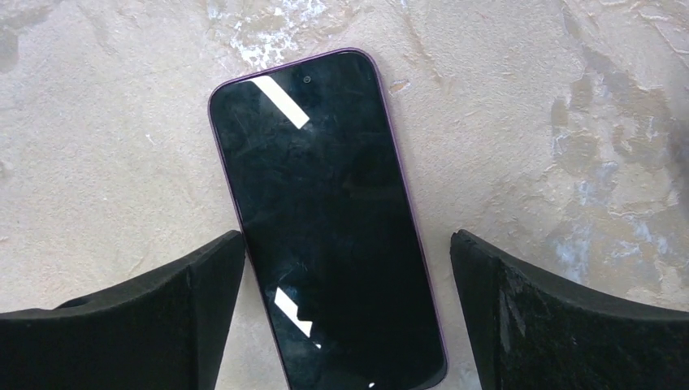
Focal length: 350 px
Q: What is the depth value of pixel (272,32)? [centimeters]
A: 14.8 centimeters.
Q: Let me know the depth of pixel (162,165). [centimeters]
A: 15.4 centimeters.
Q: What is the true 3D distance from pixel (481,27) to pixel (272,32)? [centimeters]
A: 8.7 centimeters.
Q: What's the distance between pixel (568,165) and pixel (162,165)? [centimeters]
A: 17.5 centimeters.
